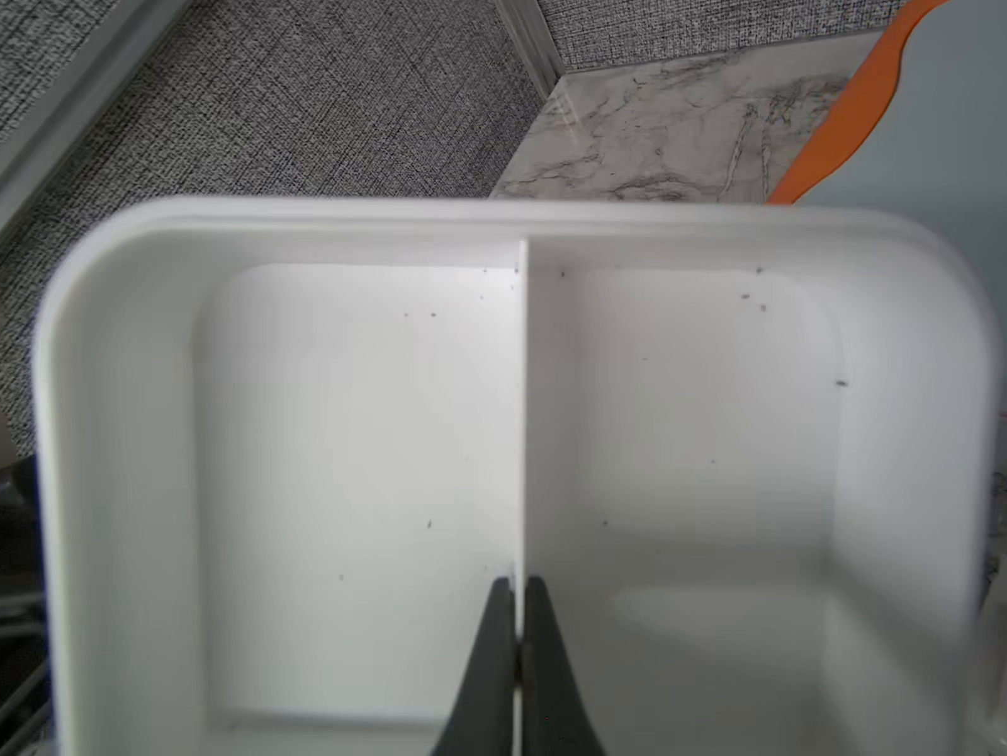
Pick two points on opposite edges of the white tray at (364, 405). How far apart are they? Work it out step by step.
Actual size ≈ 16.5 cm
Edge pixels: (41, 477), (987, 477)
Size in the image = 987 - 41 = 946 px
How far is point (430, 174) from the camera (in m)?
0.65
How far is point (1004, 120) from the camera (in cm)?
21.3
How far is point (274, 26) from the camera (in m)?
0.48
